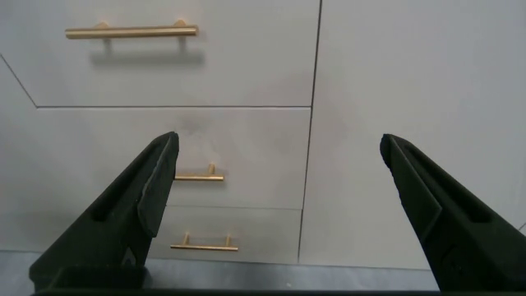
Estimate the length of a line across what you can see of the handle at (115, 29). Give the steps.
Actual span ≈ 15.0 cm
Edge pixels: (65, 31), (197, 27)
Span in the image = √((197 - 65)² + (31 - 27)²) = 132 px
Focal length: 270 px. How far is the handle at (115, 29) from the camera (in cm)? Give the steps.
Distance = focal length × actual span / span in the image = 270 × 15.0 / 132 = 30.7 cm
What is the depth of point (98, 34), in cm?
29.6
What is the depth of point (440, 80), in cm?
34.0
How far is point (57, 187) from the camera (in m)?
0.54
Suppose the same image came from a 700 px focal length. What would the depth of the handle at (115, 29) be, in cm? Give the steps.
Distance = focal length × actual span / span in the image = 700 × 15.0 / 132 = 79.5 cm
